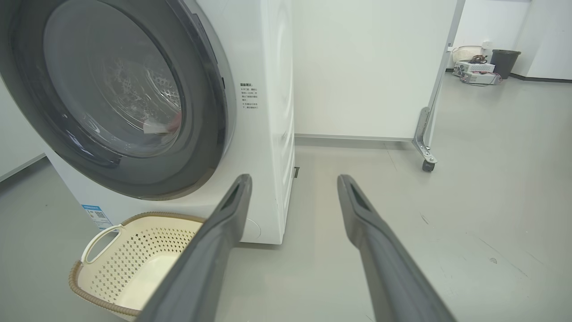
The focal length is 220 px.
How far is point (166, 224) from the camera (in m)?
0.543
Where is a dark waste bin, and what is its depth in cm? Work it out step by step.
Pixel: (504, 62)
Opposite edges: (491, 55), (513, 66)
Apparent size = √((513 − 491)² + (66 − 55)²) = 25 px
Physical size ≈ 24.4 cm
Distance = focal length × physical size / apparent size = 220 × 24.4 / 25 = 214.7 cm
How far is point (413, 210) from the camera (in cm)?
71.5
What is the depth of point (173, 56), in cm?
31.9
